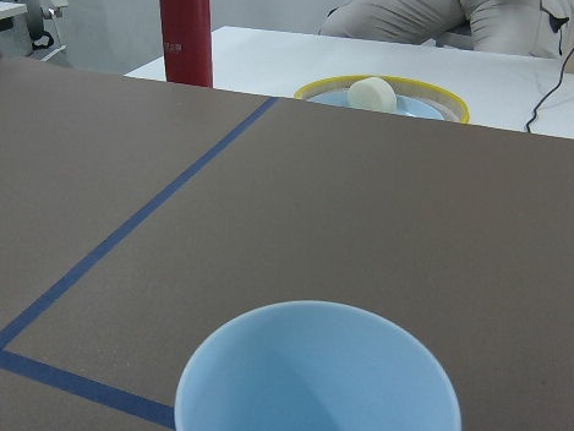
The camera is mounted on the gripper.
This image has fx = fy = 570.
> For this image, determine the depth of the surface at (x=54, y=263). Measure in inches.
roughly 13.6 inches
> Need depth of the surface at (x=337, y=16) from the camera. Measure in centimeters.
roughly 137.2 centimeters
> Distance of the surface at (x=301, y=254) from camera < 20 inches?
yes
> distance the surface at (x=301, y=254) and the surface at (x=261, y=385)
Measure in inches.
roughly 6.7 inches
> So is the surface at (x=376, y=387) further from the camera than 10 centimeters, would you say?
yes
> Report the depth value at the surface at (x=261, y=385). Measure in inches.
roughly 7.6 inches
